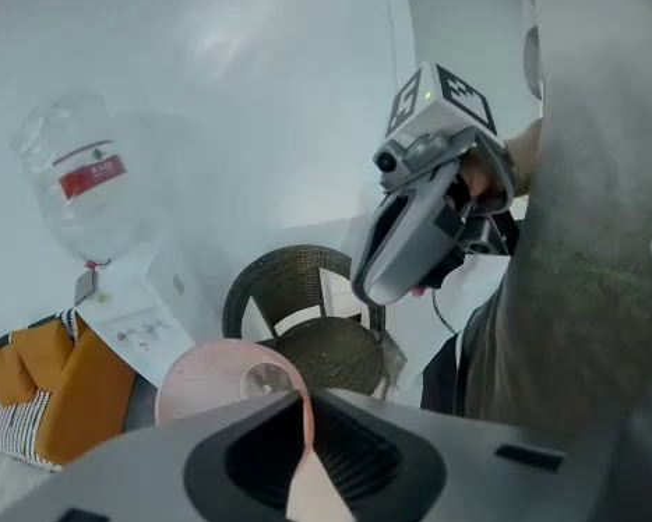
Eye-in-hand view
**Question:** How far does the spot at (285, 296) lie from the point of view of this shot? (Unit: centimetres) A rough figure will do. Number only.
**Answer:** 79

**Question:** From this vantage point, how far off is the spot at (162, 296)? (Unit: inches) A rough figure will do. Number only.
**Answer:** 18

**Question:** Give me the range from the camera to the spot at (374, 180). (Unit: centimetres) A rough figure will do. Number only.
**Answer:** 84

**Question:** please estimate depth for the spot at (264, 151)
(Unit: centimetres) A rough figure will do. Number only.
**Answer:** 66

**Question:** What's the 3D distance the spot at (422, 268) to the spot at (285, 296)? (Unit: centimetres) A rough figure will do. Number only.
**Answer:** 71

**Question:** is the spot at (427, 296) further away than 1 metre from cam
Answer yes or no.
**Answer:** No.

